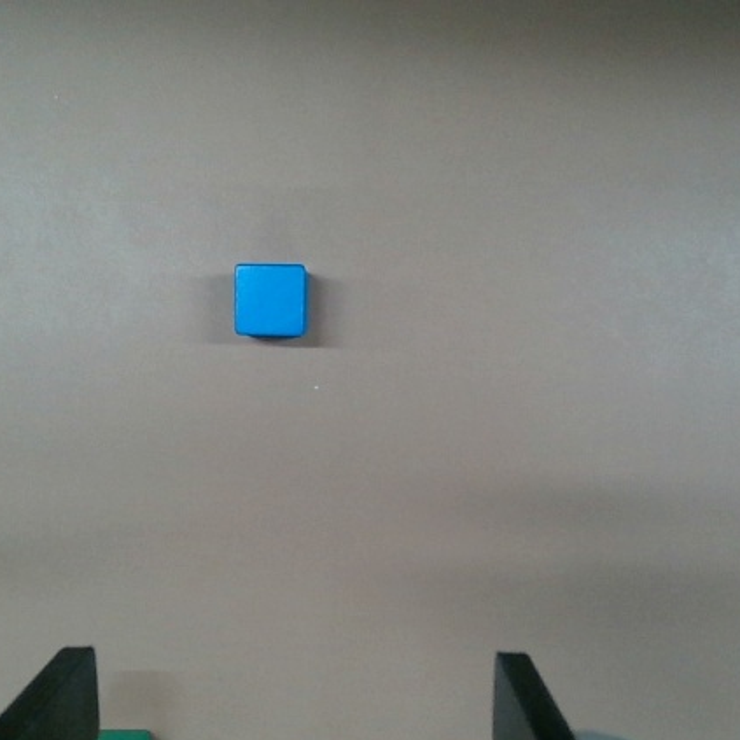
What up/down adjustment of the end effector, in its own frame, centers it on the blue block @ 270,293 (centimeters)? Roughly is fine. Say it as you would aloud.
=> eleven centimetres up
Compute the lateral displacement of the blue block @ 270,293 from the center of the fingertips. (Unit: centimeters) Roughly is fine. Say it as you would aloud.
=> four centimetres to the left
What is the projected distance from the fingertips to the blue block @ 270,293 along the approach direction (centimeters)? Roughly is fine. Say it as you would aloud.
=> thirty-three centimetres
